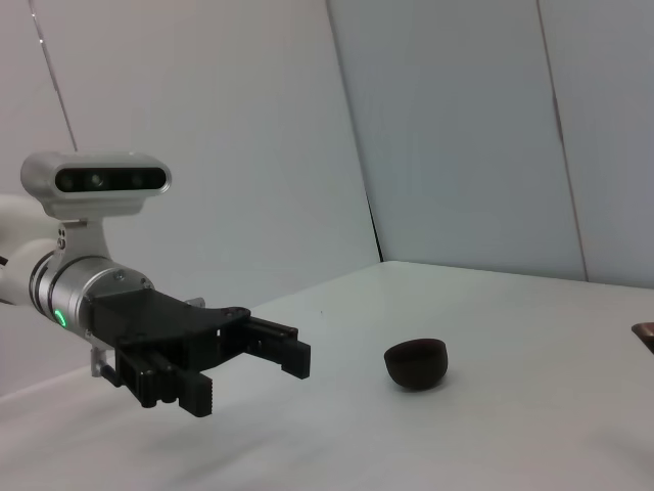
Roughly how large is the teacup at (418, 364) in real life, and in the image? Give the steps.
Actual span ~ 4.9 cm
Edges: (387, 370), (446, 360)
Span in the image = sqrt((446 - 387)**2 + (370 - 360)**2) = 60 px
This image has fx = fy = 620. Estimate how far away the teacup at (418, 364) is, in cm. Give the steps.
Distance from the camera = focal length * actual span / span in the image = 620 * 4.9 / 60 = 50.6 cm
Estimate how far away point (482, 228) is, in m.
0.799
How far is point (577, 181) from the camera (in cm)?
65.2
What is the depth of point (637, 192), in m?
0.598
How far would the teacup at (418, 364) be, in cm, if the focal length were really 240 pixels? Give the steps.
Distance from the camera = focal length * actual span / span in the image = 240 * 4.9 / 60 = 19.6 cm
